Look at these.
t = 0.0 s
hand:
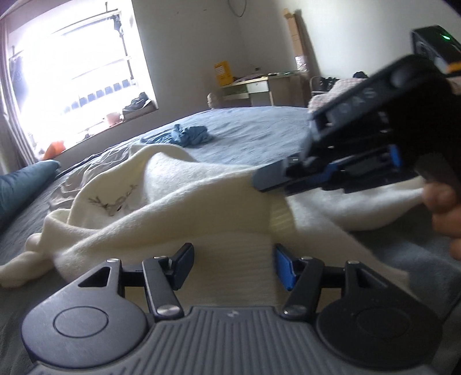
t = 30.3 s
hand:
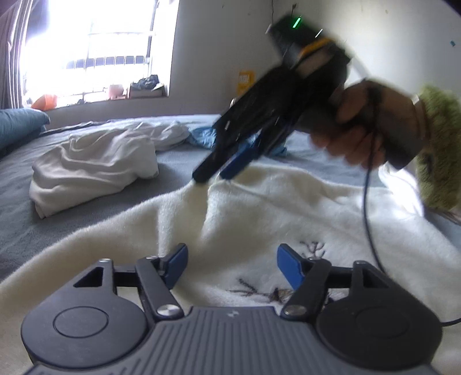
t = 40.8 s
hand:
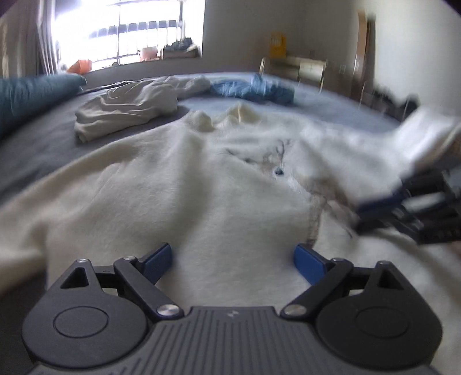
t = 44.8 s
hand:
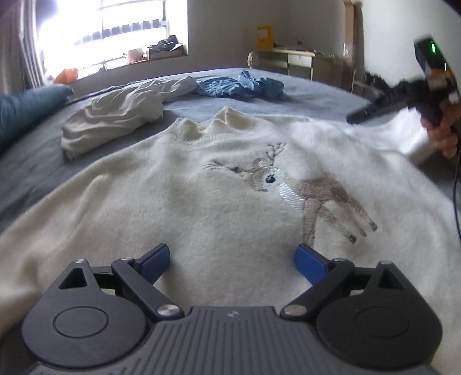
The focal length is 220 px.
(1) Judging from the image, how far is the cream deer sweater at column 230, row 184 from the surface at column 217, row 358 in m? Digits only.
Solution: 0.17
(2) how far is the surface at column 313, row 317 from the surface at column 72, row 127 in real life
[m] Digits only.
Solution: 0.56
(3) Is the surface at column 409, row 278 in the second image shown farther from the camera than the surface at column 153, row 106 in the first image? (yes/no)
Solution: No.
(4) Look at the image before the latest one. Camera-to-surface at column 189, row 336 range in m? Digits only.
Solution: 0.05
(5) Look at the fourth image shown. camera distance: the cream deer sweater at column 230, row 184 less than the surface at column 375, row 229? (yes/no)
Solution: No.
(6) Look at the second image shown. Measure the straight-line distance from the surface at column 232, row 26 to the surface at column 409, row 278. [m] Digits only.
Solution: 2.44
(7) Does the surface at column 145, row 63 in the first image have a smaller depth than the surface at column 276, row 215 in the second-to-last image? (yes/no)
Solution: No.
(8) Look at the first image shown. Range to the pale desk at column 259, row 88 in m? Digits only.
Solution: 1.70
